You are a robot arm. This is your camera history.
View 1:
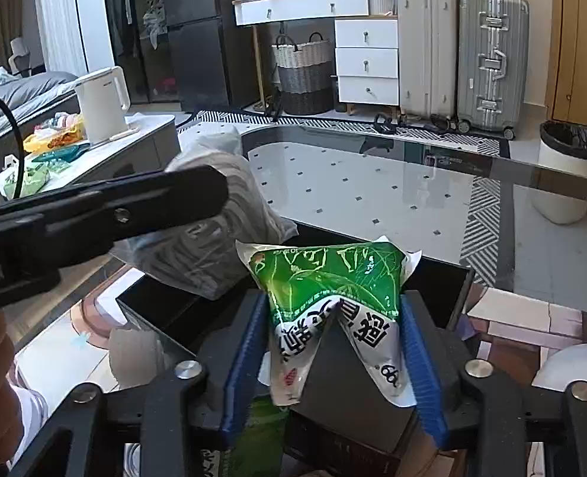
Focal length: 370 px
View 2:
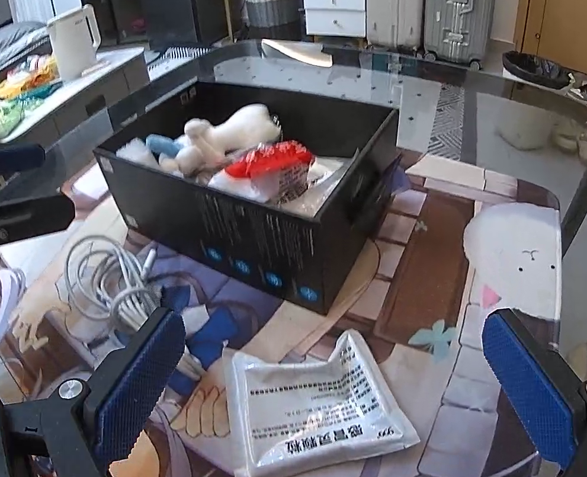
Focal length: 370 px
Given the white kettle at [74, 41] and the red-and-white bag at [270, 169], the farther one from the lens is the white kettle.
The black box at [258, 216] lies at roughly 17 cm from the camera.
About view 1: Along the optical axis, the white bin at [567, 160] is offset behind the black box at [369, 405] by 68 cm.
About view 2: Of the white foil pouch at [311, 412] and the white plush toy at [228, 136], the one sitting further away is the white plush toy.
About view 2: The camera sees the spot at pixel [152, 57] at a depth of 212 cm.
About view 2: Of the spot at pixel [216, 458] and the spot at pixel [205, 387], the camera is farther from the spot at pixel [205, 387].
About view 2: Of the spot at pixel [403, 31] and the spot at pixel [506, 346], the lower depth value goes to the spot at pixel [506, 346].
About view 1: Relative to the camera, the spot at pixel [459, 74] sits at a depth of 150 cm.
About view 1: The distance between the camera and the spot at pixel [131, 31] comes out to 237 cm.
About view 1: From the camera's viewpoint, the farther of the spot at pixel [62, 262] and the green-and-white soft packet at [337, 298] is the green-and-white soft packet at [337, 298].
